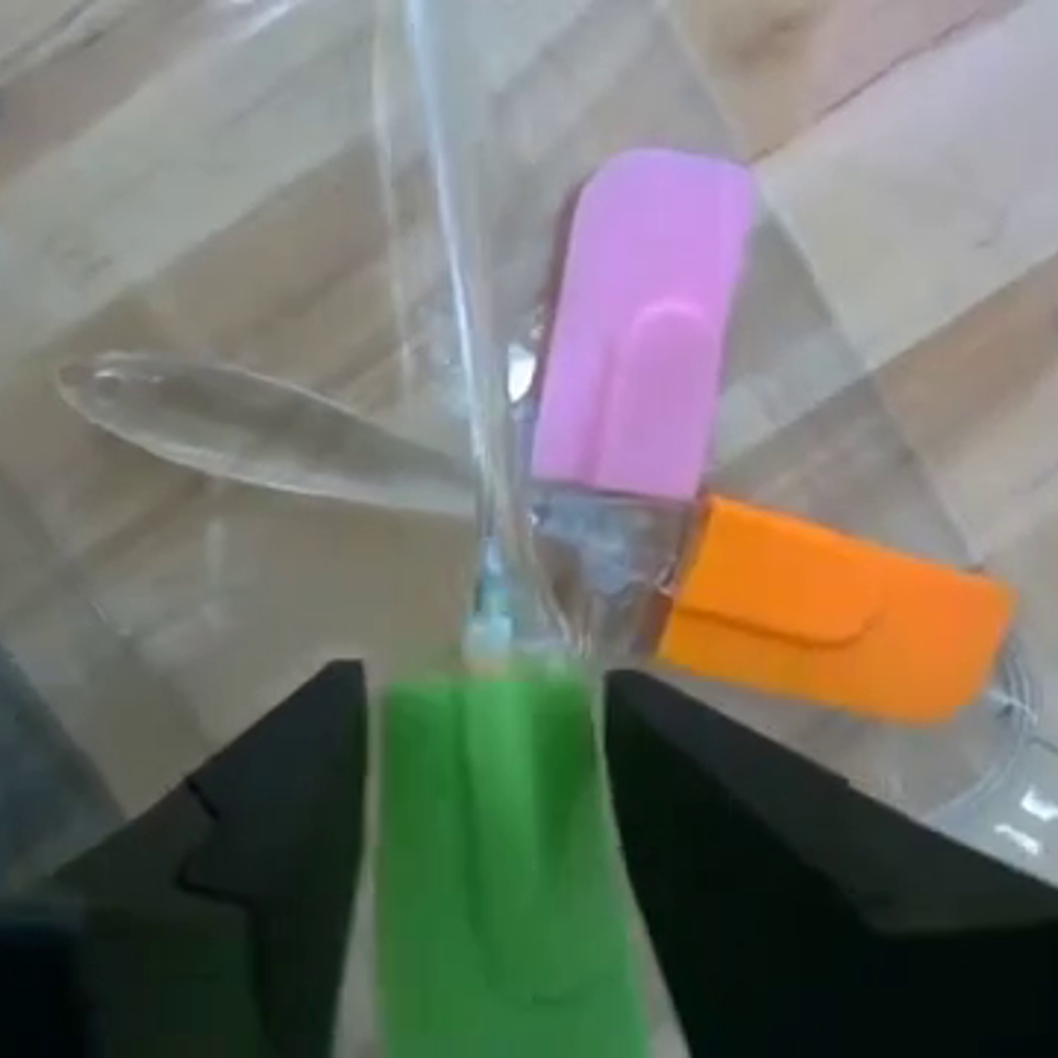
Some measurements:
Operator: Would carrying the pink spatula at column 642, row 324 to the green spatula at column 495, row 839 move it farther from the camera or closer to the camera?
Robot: closer
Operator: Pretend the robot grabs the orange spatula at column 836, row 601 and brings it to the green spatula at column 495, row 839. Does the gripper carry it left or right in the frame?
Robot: left
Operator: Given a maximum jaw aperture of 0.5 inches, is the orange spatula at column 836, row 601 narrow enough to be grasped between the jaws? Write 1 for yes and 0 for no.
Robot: 0
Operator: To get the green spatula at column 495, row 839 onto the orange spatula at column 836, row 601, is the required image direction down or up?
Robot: up
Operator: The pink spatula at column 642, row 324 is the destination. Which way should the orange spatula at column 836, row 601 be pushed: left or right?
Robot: left
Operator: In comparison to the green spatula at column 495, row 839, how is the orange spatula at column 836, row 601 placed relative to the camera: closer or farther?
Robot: farther
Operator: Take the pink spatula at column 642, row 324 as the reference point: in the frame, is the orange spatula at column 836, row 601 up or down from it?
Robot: down
